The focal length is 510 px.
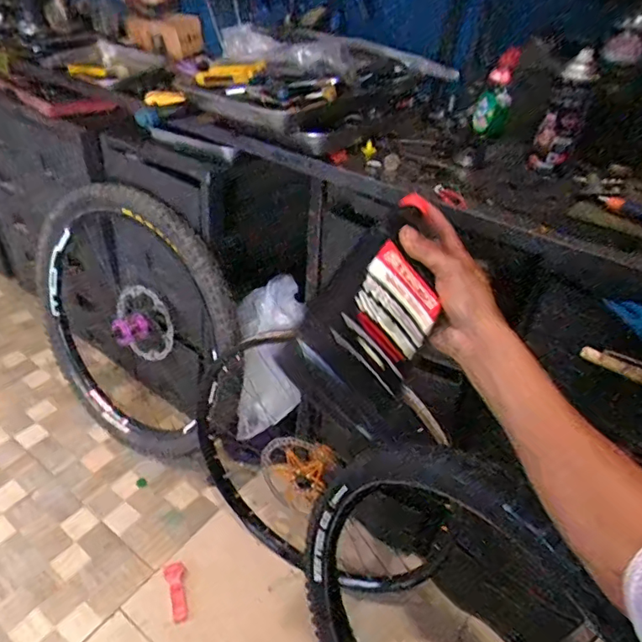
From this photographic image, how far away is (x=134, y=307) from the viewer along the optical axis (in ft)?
4.29

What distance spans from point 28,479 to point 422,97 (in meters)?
1.33

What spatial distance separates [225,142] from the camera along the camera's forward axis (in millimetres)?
996

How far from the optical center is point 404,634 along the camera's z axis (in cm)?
104.9

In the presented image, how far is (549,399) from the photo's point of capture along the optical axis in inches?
18.68

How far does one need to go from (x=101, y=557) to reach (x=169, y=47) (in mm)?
1286

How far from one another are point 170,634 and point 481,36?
1.33 meters

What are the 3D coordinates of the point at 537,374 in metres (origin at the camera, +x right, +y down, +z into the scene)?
(0.202, 0.050, 0.479)

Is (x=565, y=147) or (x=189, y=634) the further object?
(x=189, y=634)

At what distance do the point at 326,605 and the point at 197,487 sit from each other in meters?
0.50

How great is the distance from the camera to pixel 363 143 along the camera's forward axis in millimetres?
925

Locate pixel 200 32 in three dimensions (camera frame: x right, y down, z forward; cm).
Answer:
(-31.7, -76.0, 135.2)

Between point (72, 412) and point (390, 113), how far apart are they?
1206 millimetres

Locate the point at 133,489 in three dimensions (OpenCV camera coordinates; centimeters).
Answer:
(-48.5, 43.6, 132.7)

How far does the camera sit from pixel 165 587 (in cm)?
114.8

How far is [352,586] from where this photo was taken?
1.12 meters

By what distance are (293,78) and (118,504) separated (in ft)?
3.54

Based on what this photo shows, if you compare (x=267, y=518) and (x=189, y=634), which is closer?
(x=189, y=634)

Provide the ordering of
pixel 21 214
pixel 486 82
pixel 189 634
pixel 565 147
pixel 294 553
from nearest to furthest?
1. pixel 565 147
2. pixel 486 82
3. pixel 189 634
4. pixel 294 553
5. pixel 21 214

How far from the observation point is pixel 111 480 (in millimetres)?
1349

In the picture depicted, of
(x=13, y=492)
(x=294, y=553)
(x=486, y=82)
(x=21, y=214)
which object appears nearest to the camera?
(x=486, y=82)

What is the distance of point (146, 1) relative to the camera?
1.38m

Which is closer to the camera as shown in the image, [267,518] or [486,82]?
[486,82]
